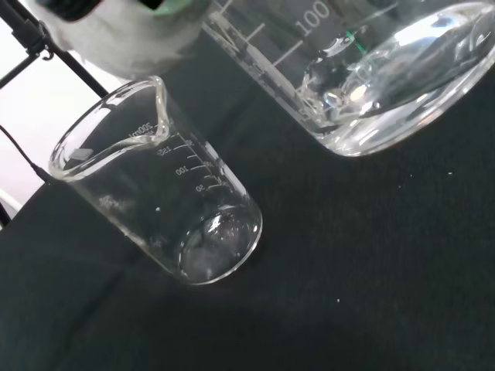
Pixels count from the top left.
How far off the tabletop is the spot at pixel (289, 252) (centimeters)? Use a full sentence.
Relative to the tabletop, the height of the spot at pixel (289, 252) is 0.0 centimetres.
